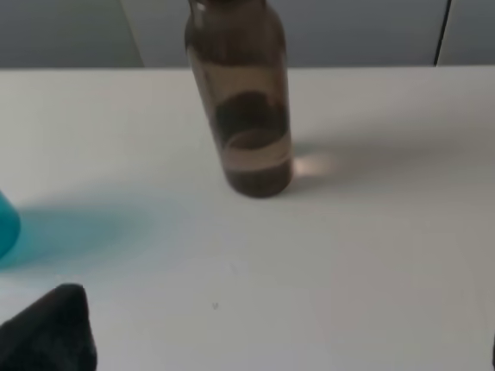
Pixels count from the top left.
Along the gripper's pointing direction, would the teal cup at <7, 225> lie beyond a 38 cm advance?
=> no
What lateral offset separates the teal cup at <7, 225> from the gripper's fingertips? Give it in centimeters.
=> 21.3 cm to the left
